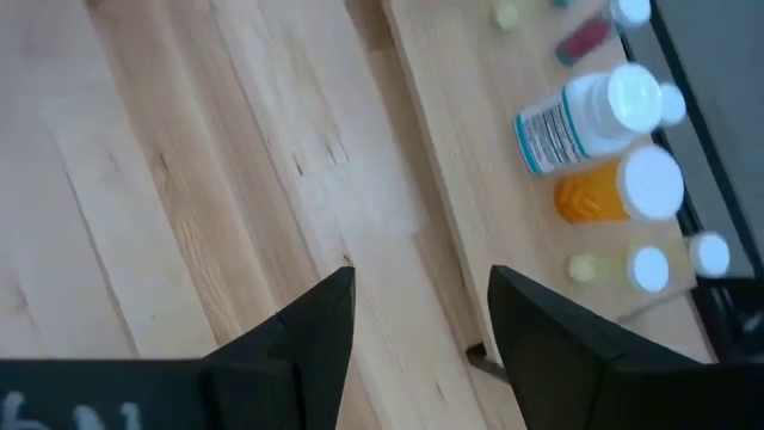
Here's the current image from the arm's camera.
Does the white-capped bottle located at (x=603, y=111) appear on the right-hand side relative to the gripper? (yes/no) Yes
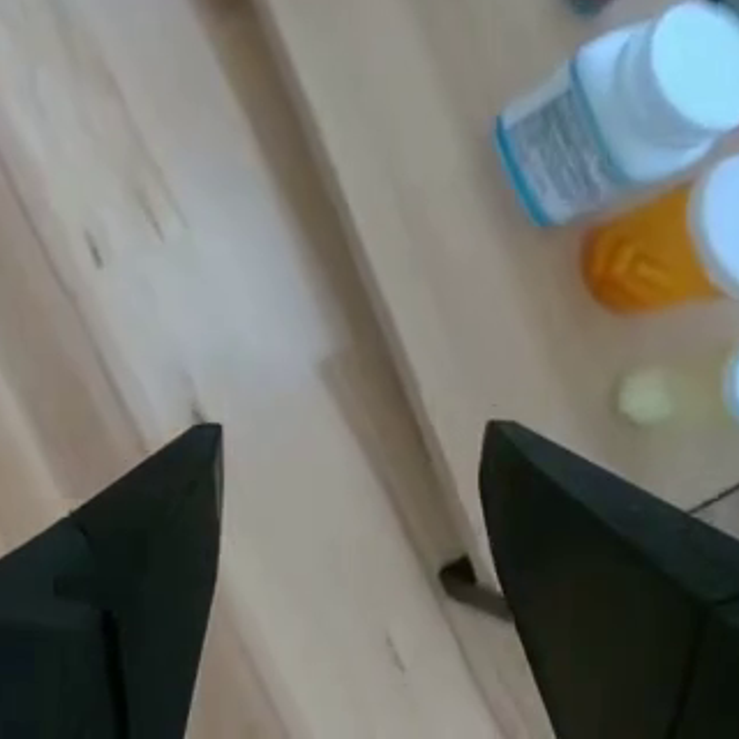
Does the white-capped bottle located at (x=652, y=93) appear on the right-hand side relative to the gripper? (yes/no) Yes
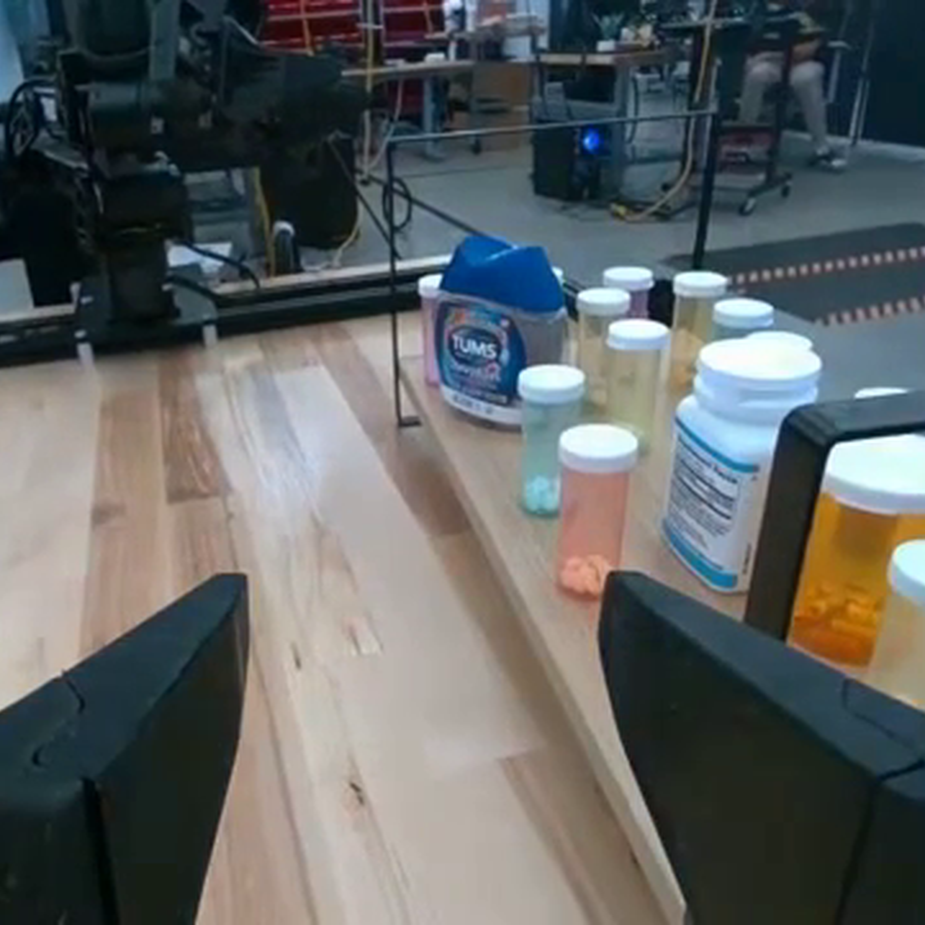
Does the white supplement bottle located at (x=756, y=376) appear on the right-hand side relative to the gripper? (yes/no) Yes
